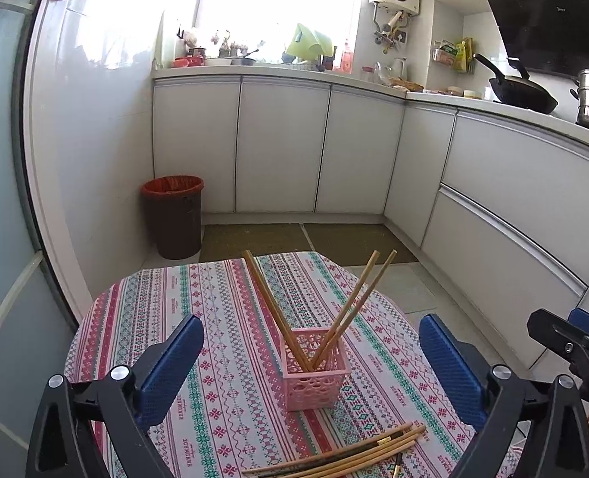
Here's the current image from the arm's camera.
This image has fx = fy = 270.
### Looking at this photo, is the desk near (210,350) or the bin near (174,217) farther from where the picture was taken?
bin

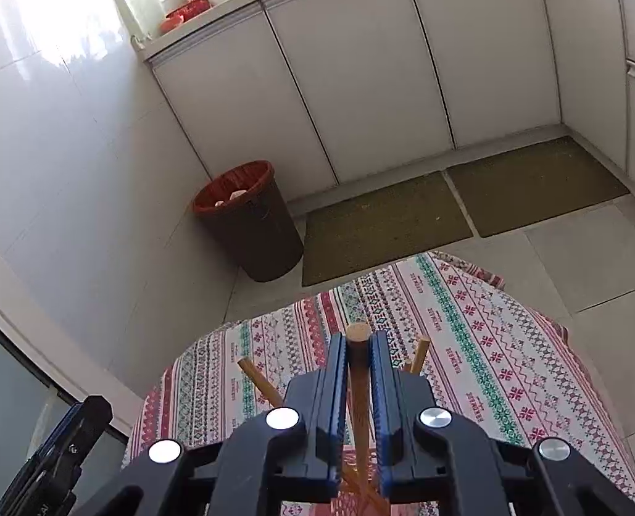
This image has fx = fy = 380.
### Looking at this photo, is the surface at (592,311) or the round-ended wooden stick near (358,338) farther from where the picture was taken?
surface at (592,311)

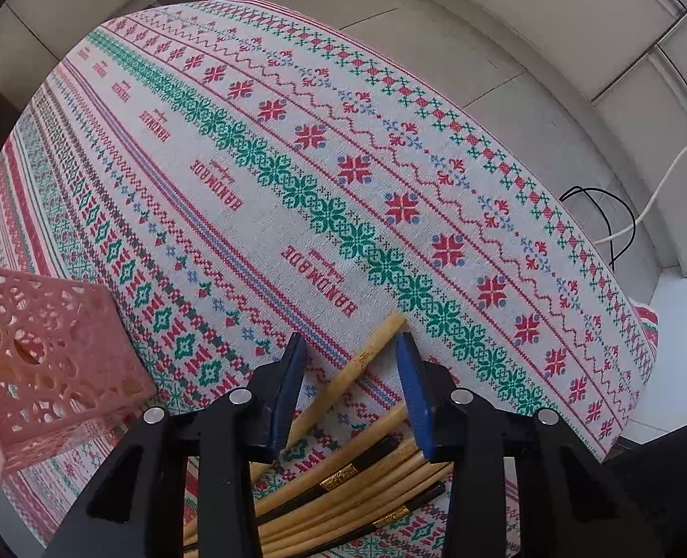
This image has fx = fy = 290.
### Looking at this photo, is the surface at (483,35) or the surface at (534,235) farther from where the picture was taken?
surface at (483,35)

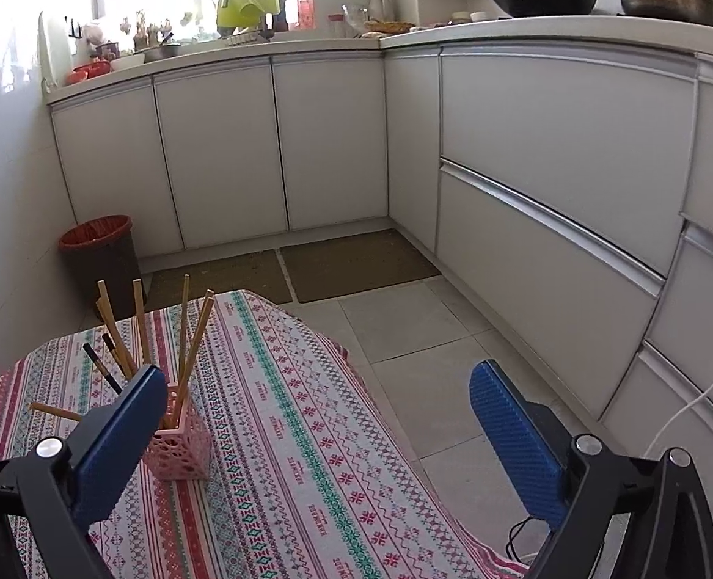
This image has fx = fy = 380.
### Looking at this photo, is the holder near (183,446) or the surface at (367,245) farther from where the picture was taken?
surface at (367,245)

